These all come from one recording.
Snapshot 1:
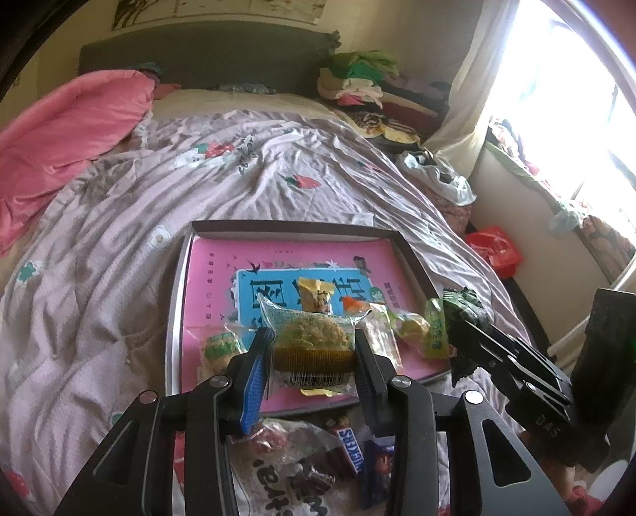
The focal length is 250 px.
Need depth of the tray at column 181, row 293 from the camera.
0.233 m
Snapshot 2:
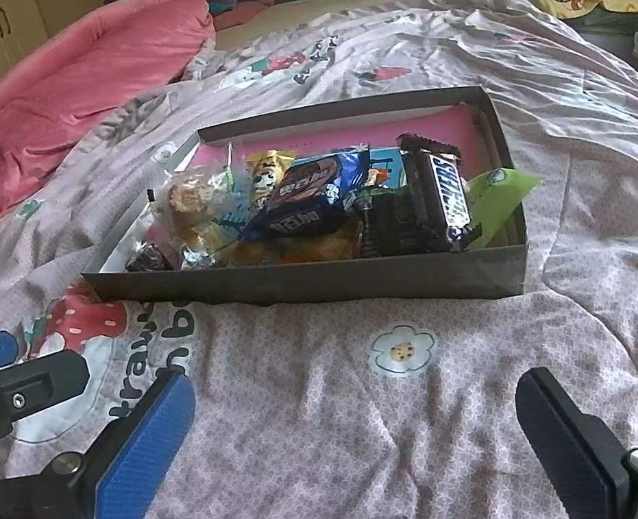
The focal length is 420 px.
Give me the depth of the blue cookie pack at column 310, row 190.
0.235 m
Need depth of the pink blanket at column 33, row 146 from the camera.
0.632 m
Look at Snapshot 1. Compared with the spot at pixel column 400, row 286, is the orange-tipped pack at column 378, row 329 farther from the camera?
no
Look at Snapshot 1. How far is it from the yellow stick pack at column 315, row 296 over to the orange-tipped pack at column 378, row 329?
0.074 m
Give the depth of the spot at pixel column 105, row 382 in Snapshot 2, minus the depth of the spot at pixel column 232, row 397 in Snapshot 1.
0.165 m
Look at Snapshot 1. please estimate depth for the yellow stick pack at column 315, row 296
0.232 m
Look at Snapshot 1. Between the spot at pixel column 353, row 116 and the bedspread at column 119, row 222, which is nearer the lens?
the bedspread at column 119, row 222
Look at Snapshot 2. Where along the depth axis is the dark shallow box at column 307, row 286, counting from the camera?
0.234 m
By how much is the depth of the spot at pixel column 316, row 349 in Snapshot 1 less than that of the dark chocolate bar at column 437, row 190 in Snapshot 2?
0.112 m
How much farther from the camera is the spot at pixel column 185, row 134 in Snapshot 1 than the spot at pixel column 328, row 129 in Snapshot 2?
0.102 m
